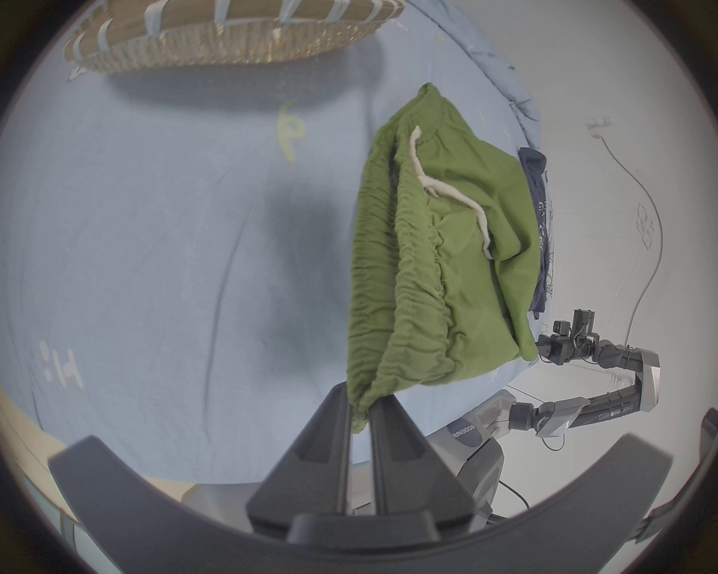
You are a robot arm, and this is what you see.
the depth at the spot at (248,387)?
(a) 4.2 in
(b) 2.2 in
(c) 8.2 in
a

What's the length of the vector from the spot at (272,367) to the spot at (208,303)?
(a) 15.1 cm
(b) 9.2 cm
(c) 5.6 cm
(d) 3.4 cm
c

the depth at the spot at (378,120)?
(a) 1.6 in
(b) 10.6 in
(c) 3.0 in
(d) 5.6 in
d

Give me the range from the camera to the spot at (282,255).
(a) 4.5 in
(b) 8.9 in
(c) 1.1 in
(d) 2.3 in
a

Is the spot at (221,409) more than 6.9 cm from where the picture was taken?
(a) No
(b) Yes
b

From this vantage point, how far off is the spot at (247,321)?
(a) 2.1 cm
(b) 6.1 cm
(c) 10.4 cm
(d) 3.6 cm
c

